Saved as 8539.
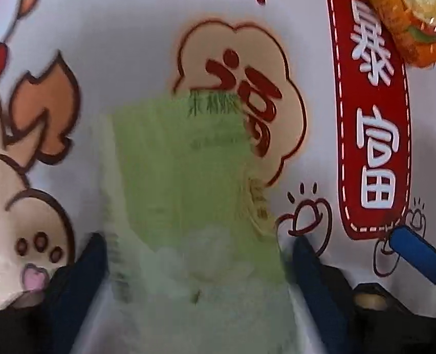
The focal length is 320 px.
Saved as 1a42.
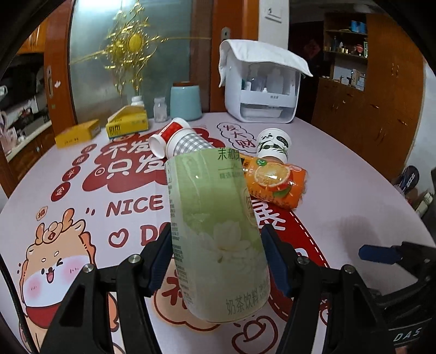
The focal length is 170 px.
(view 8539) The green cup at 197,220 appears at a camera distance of nine centimetres.
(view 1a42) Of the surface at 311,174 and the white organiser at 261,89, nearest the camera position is the surface at 311,174.
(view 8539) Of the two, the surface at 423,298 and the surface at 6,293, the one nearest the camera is the surface at 6,293.
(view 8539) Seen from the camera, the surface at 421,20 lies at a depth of eighteen centimetres.
